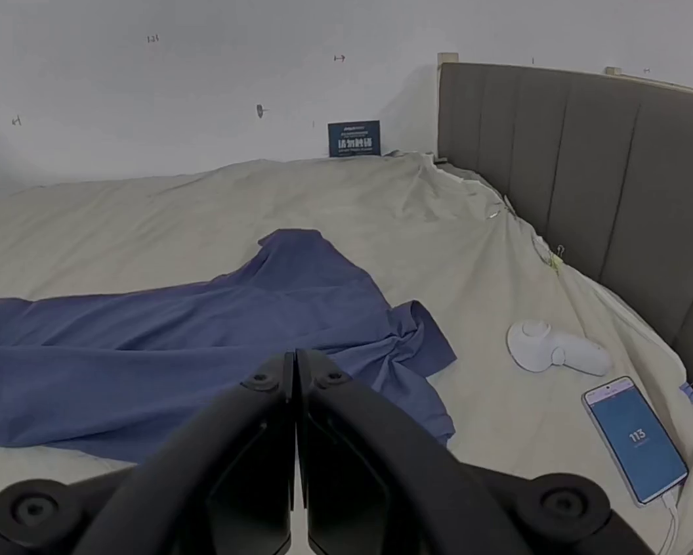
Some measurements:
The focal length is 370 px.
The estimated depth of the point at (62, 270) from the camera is 56.4 cm.
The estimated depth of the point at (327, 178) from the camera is 95.6 cm.
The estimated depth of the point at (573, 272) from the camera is 49.0 cm.
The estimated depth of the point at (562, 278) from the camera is 50.3 cm.
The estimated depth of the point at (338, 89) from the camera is 109.2 cm.
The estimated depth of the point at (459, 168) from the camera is 91.9 cm.
